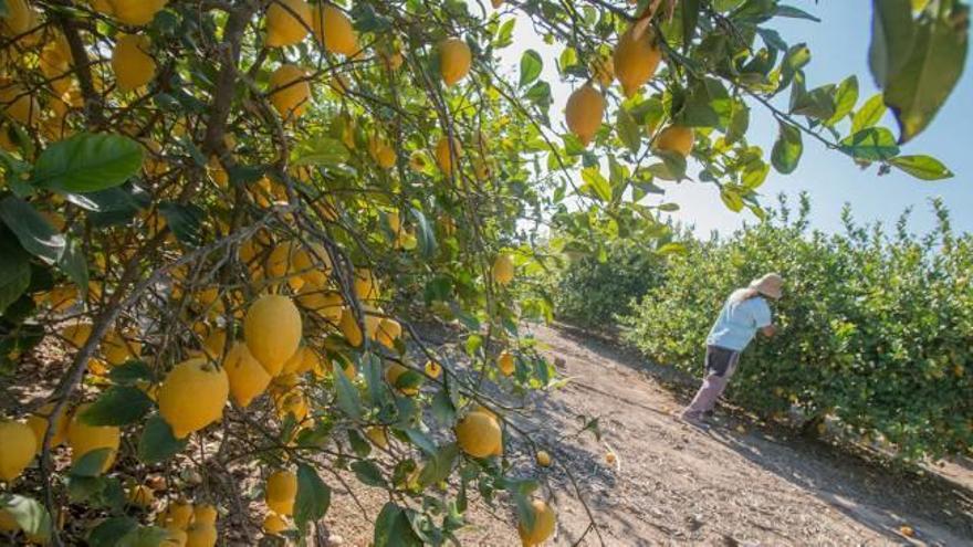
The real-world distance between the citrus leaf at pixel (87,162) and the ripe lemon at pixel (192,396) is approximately 10.2 inches.
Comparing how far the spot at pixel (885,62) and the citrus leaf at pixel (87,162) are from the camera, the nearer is the spot at pixel (885,62).
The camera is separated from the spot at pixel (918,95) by 14.4 inches.
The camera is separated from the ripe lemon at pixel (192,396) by 30.7 inches.
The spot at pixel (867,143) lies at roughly 35.7 inches from the camera.
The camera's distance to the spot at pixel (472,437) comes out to 40.4 inches.
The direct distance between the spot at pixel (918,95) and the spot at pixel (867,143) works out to 23.7 inches.
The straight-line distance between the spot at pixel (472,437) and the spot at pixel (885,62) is 30.8 inches.
